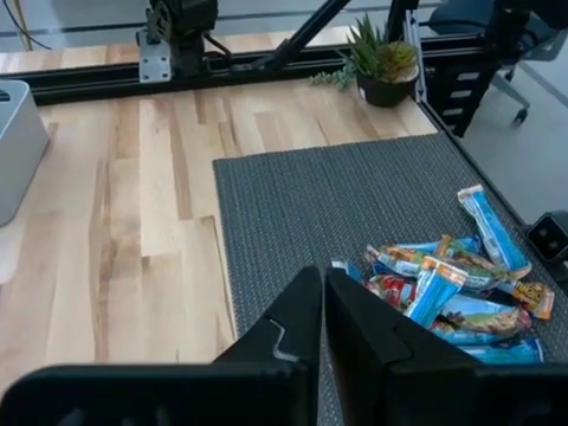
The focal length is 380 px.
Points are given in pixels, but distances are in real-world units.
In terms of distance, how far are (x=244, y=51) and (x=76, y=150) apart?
1.151ft

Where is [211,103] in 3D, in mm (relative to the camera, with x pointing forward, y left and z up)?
(622, 118, 177)

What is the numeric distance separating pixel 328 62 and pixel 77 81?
0.427 metres

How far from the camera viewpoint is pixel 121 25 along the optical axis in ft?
8.348

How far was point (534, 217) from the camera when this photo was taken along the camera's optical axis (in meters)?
1.573

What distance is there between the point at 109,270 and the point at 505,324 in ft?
1.323

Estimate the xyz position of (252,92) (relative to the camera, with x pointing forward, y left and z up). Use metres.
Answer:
(0.647, 0.053, 0.202)

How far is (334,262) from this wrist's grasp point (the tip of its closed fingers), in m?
0.302

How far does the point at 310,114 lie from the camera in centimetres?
61.3

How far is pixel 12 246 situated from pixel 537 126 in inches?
90.32

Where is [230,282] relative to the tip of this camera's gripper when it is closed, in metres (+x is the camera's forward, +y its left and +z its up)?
(0.305, 0.069, -0.055)

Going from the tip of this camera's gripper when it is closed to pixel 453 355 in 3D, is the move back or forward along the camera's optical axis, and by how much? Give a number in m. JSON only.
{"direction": "back", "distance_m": 0.049}

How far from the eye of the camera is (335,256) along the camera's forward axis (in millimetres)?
441

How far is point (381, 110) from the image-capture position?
24.69 inches

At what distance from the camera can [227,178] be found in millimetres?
516

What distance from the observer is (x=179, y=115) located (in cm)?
59.8

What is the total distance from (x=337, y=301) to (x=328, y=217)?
15.56 inches

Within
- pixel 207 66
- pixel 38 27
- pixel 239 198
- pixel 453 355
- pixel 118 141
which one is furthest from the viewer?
pixel 38 27

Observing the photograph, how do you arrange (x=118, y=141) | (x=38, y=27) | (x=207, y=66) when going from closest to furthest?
(x=118, y=141) < (x=207, y=66) < (x=38, y=27)

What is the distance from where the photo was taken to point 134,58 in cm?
69.3

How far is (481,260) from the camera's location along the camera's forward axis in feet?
1.300

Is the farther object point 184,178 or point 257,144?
point 257,144

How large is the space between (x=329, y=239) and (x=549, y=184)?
169.3 cm

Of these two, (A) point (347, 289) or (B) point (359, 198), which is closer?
(A) point (347, 289)

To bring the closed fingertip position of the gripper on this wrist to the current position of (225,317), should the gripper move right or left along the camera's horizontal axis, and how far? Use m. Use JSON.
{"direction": "left", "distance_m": 0.070}

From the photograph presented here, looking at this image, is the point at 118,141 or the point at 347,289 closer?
the point at 347,289

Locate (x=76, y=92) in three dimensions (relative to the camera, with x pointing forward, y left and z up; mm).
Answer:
(606, 329, 190)
